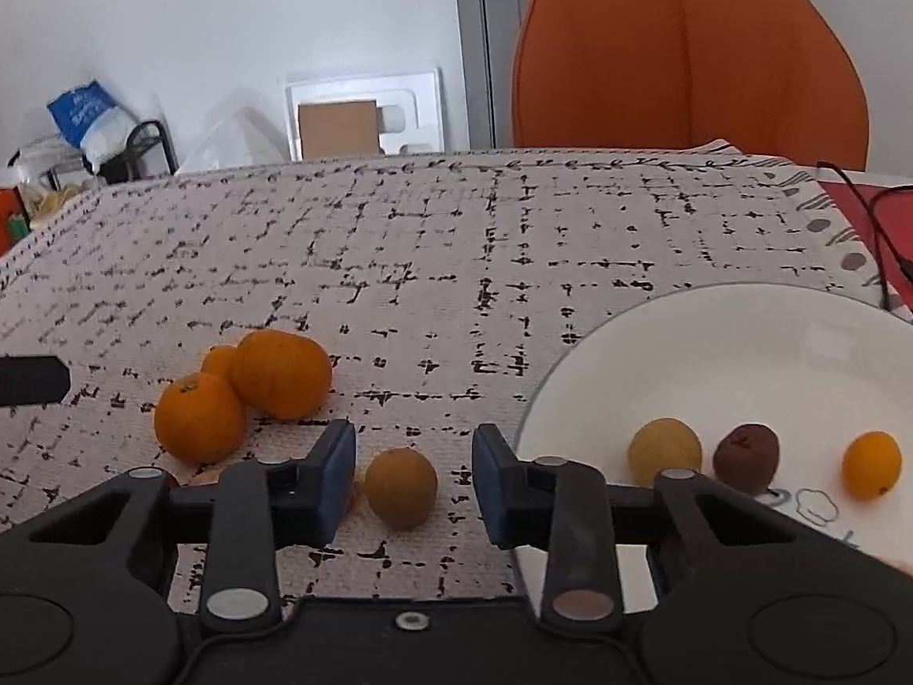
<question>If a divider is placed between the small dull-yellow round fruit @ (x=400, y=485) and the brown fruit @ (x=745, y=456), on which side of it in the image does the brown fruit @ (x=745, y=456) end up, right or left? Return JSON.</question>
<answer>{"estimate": "right"}</answer>
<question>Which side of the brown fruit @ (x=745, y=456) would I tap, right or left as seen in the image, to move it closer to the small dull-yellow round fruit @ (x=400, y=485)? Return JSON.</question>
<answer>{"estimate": "right"}</answer>
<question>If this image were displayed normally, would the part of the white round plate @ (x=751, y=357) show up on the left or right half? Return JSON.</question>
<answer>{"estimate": "right"}</answer>
